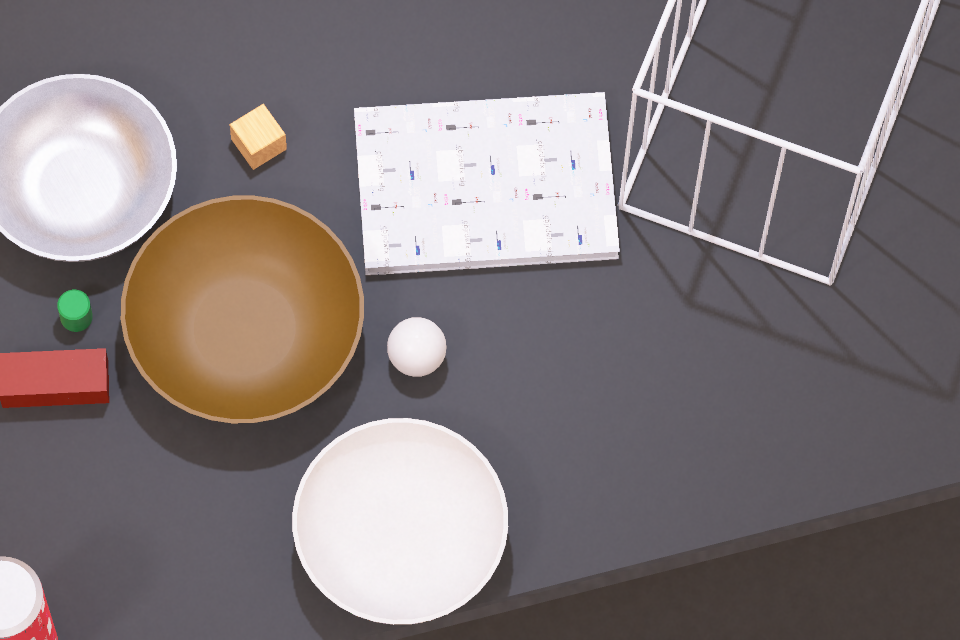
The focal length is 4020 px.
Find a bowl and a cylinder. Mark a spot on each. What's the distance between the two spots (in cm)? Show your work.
Bowl: at (82, 167), depth ~ 276.1 cm
Cylinder: at (75, 310), depth ~ 270.1 cm
Gap across the image ~ 9.8 cm
Depth gap = 276.1 - 270.1 = 6.0 cm
Total distance = sqrt(gap across the image**2 + depth gap**2) = sqrt(9.8**2 + 6.0**2) = 11.5 cm
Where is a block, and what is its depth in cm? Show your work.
Location: (54, 378)
Edges: (53, 351), (55, 405)
Size in pixels = sqrt((55 - 53)**2 + (405 - 351)**2) = 54 px
Physical size ~ 3.6 cm
Distance = focal length * physical size / size in pixels = 4020 * 3.6 / 54 = 268.0 cm
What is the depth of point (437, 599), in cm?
264.8
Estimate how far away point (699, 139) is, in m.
2.779
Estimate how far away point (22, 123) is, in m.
2.756
